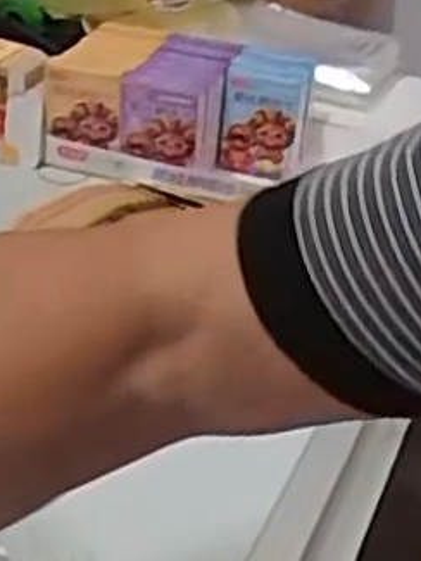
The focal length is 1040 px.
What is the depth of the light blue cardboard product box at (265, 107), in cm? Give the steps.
Opposite edges: (273, 52), (252, 176)
True size ≈ 11.3 cm
Size in pixels = √((273 - 252)² + (176 - 52)²) = 126 px
Depth = focal length · true size / size in pixels = 1040 · 11.3 / 126 = 93.3 cm
